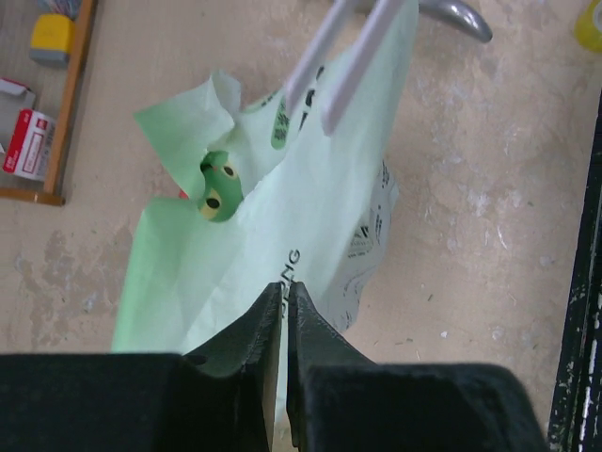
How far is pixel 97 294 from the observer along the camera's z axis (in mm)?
394

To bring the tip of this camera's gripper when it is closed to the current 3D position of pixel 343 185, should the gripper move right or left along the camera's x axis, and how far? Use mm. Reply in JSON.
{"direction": "right", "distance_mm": 26}

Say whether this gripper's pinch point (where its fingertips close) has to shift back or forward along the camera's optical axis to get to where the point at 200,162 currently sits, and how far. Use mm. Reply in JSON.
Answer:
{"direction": "forward", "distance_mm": 105}

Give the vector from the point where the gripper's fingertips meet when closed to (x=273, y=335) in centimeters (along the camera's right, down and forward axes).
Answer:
(0.0, 0.3, -5.1)

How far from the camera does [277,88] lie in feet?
1.219

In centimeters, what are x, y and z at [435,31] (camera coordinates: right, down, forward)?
(12.5, -18.9, 34.8)

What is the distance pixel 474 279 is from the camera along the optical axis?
12.98 inches

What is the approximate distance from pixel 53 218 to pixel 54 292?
8.2cm

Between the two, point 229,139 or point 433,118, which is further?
point 433,118

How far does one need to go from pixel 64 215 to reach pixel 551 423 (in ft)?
1.722

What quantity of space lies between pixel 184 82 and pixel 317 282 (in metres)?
0.312

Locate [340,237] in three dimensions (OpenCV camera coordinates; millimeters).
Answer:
(17, 4, 174)

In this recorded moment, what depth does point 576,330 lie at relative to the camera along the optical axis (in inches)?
12.33

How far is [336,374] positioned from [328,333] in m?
0.061

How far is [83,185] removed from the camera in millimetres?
404

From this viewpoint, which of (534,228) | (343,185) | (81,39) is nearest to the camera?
(343,185)

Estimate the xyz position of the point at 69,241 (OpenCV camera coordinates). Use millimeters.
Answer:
(-264, 14, 404)

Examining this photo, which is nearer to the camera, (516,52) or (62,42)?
(516,52)

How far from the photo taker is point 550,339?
0.316 meters

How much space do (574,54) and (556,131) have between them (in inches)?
2.82

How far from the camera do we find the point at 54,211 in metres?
0.409

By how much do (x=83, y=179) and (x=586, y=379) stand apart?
20.85 inches

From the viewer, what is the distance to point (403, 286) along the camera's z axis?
1.114ft

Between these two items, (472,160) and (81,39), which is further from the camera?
(81,39)

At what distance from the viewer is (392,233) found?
344mm

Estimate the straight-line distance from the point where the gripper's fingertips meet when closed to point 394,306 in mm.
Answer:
218

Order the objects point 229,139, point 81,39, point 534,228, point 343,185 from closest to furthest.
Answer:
point 343,185
point 229,139
point 534,228
point 81,39
